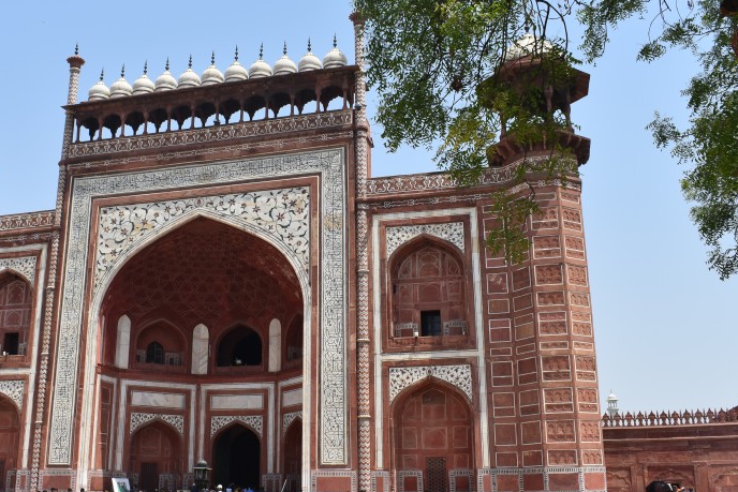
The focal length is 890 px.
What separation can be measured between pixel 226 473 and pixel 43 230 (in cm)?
789

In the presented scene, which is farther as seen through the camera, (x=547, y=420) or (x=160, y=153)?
(x=160, y=153)

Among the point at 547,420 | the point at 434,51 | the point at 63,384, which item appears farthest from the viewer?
the point at 63,384

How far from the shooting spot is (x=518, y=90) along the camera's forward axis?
8.68 meters

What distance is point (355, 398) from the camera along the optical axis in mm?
18791

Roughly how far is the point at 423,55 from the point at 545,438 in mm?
10556

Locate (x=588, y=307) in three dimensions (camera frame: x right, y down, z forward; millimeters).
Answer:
(4308, 1202, 17732)

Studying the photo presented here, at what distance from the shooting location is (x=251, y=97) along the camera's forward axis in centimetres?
2198

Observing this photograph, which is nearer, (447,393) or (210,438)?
(447,393)

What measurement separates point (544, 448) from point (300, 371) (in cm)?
710

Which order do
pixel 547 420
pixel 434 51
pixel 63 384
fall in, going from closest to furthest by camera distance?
pixel 434 51, pixel 547 420, pixel 63 384

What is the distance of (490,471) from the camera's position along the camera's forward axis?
17.8 meters

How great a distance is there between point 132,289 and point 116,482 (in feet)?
15.7

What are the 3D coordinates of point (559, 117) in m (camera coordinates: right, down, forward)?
(4.10, -2.78, 19.39)

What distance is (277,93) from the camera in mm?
21844

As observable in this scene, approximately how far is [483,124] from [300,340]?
15599mm

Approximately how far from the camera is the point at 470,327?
1877 cm

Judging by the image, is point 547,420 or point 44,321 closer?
point 547,420

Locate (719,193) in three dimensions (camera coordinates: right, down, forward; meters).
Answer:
(3.30, -0.50, 8.55)

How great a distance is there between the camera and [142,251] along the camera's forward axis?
2143cm

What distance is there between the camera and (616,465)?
1946cm

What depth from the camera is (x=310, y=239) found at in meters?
20.2

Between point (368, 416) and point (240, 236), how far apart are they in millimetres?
5579
